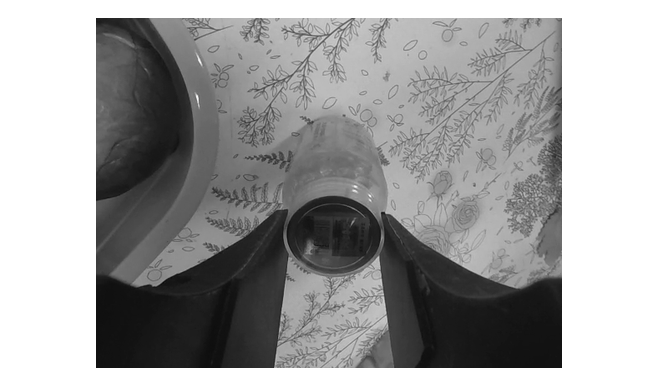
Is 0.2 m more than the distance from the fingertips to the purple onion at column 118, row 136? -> Yes
